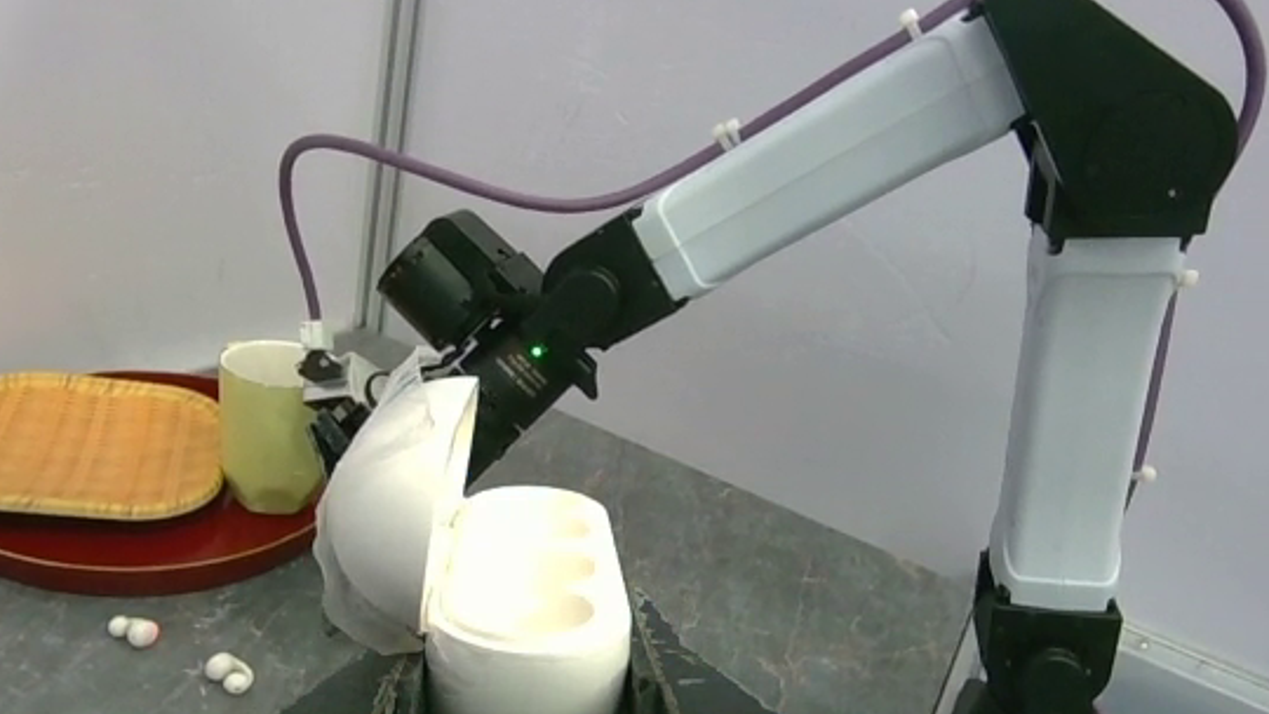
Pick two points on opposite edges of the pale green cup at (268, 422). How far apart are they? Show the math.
Physical span ≈ 12.5 cm
Edges: (264, 340), (273, 512)
Apparent span = √((273 - 264)² + (512 - 340)²) = 172 px
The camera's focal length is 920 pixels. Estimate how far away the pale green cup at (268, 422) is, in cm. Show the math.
Distance = focal length × physical span / apparent span = 920 × 12.5 / 172 = 66.9 cm
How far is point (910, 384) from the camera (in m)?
0.81
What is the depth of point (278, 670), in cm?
54.4
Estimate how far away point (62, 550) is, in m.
0.59
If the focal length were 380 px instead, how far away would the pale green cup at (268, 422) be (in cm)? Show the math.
Distance = focal length × physical span / apparent span = 380 × 12.5 / 172 = 27.6 cm
